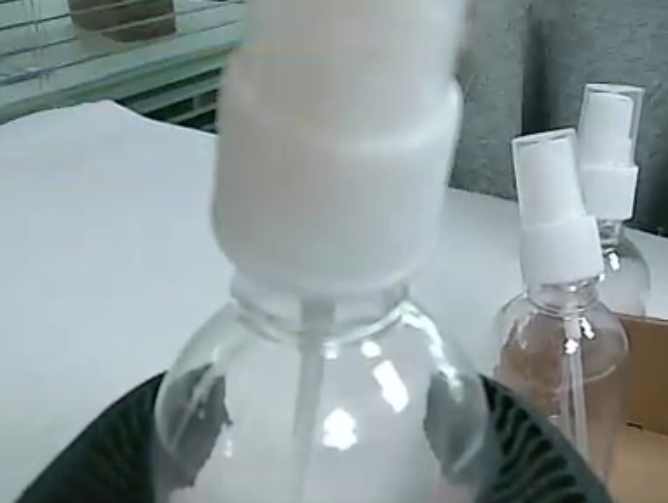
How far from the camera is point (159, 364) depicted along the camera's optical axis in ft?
1.296

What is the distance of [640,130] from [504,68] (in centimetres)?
10.3

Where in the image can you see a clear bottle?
(311, 376)

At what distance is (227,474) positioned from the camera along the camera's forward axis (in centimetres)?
9.6

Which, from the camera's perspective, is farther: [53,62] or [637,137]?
[53,62]

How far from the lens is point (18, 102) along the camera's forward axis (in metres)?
0.798

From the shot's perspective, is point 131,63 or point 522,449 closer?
point 522,449

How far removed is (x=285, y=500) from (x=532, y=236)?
0.152 meters

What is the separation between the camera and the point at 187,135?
28.40 inches

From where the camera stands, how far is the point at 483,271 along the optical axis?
1.515 feet

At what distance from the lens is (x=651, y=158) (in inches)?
19.78

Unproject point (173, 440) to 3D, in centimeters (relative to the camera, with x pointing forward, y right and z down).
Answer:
(10.1, -2.1, 2.4)

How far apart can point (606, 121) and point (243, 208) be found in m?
0.198

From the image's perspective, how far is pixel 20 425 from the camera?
358 mm

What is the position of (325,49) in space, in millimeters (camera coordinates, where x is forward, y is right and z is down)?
(74, -1, -19)

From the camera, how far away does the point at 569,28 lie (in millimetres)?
510

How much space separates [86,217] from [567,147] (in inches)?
16.43
